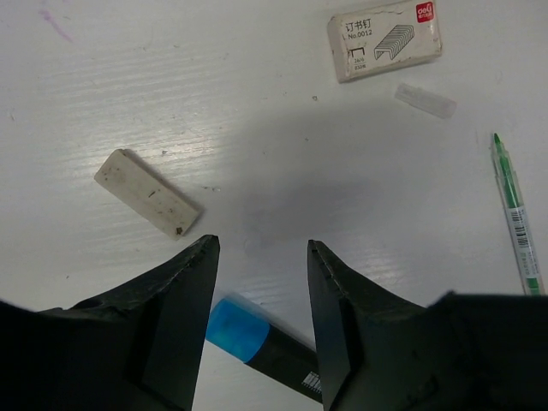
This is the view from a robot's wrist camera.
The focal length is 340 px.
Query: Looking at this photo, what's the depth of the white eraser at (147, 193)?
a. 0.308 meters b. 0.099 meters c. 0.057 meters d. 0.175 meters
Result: d
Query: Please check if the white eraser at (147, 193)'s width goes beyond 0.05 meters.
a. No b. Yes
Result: a
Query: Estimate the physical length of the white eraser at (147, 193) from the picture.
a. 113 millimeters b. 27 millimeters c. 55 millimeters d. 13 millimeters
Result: c
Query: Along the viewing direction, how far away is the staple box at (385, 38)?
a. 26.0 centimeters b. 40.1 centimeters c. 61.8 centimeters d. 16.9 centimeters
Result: d
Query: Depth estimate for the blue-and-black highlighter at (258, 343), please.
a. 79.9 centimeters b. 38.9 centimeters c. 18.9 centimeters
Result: c
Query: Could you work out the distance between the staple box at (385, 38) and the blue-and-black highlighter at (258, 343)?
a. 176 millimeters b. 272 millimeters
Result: a
